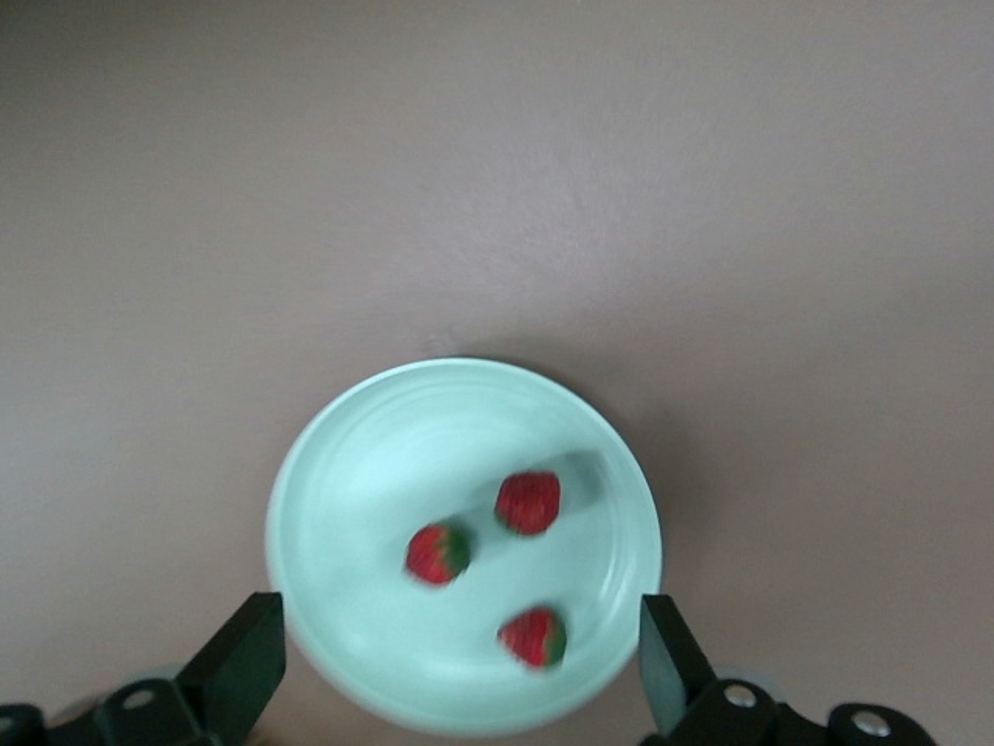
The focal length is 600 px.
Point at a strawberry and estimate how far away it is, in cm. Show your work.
Position in the image: (525, 508)
Endpoints: (496, 504), (558, 504)
Span in pixels = 558 - 496 = 62 px
Physical span: about 3.1 cm
Distance from the camera = focal length * physical span / span in pixels = 600 * 3.1 / 62 = 30.0 cm
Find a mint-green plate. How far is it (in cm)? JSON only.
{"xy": [415, 449], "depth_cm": 31.5}
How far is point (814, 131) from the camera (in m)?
0.284
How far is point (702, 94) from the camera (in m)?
0.285
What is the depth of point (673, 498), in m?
0.315
